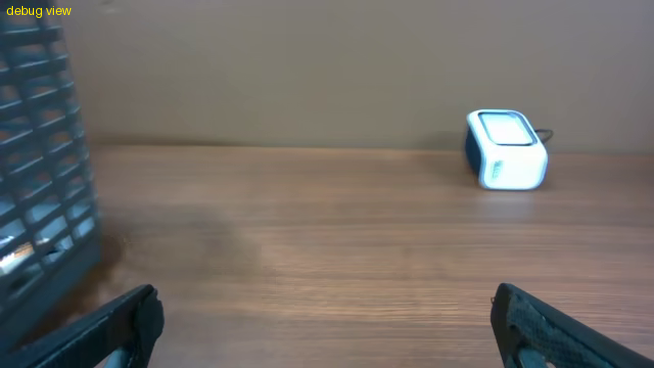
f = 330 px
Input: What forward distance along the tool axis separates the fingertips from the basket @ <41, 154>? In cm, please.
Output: 17.5 cm
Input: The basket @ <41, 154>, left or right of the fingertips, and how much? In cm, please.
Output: left: 22.8 cm
